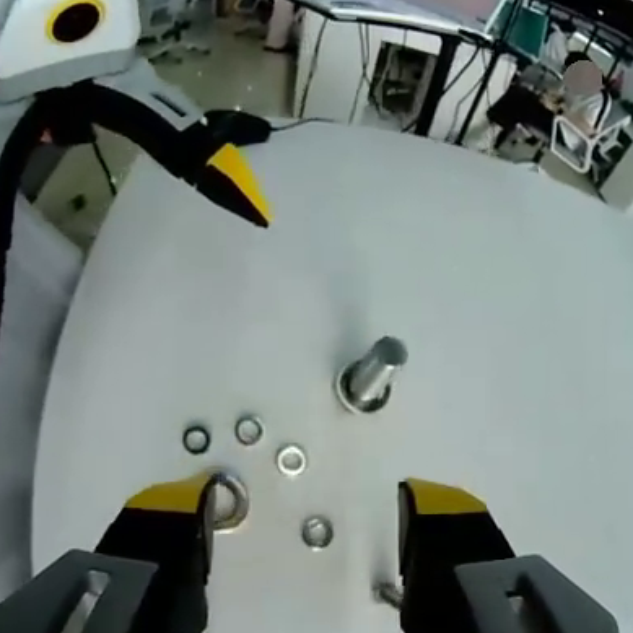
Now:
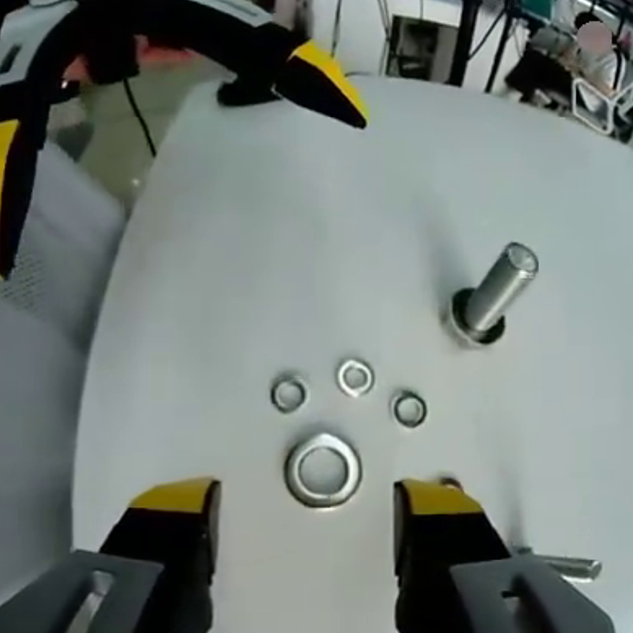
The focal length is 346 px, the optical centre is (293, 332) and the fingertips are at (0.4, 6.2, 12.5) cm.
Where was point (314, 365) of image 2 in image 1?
[217, 417]
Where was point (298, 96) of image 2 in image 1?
[214, 196]
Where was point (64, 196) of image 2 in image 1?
[31, 248]
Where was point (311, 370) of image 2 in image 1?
[215, 421]
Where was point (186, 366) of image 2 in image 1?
[121, 407]
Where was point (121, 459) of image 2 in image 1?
[72, 478]
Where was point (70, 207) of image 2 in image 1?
[37, 257]
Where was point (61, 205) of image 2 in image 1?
[29, 256]
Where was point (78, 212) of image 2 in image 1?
[43, 261]
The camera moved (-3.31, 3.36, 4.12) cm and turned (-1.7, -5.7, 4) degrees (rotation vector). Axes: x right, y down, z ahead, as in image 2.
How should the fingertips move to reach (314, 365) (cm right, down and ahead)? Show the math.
Same point in image 1: (217, 417)
Lens distortion: small
With the camera's turn undone = (217, 417) rotated by (1.7, 5.7, -4) degrees = (258, 409)
Shift in x = 258 - 314 = -56 px
Pixels from centre = 258 - 293 = -35 px
Depth = (focal length × move right - pixels from centre × move ahead) / shift = (346 × (-3.31) - (-35) × 4.12) / (-56) = (-1145.26 - (-144.2)) / (-56) = -1001.06 / (-56) = 17.9 cm
Right of the camera = (x - centre x) × depth / focal length = (314 - 293) × 17.9 / 346 = 1.1 cm
Down from the camera = (y - centre y) × depth / focal length = (365 - 332) × 17.9 / 346 = 1.7 cm
From the fingertips = (right, down, depth) - fingertips = (1.1, 1.7, 17.9) - (0.4, 6.2, 12.5) = (0.7, -4.5, 5.4) cm
Between the fingers? no
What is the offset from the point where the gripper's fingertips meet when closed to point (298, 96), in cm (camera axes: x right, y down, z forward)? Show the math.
Same point in image 1: (214, 196)
Lens distortion: too large to triangulate
Depth by eye ≈ 13.7 cm
Right of the camera ≈ 0.3 cm
Down from the camera ≈ -11.2 cm
From the fingertips = (right, down, depth) - fingertips = (0.3, -11.2, 13.7) - (0.4, 6.2, 12.5) = (-0.1, -17.4, 1.2) cm
Between the fingers? no
